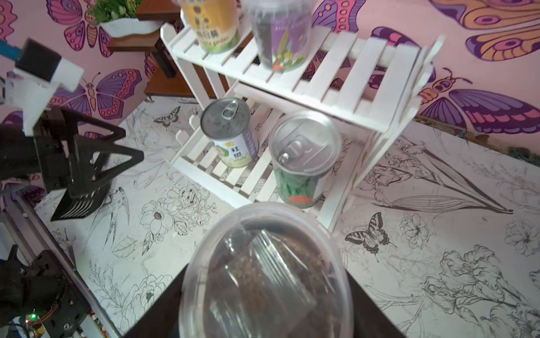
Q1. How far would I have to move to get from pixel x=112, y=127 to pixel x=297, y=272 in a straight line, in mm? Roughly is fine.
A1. Approximately 368 millimeters.

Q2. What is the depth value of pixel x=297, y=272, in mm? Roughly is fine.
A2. Approximately 77 millimeters.

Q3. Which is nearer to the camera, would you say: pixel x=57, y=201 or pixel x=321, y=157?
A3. Pixel x=321, y=157.

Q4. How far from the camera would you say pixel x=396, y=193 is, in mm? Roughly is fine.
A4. Approximately 405 millimeters.

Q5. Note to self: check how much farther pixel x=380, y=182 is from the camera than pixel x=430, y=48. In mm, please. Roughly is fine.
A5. Approximately 235 millimeters.

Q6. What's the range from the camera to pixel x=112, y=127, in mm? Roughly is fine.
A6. Approximately 312 millimeters.

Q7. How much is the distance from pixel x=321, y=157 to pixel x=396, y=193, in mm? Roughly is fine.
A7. Approximately 317 millimeters.

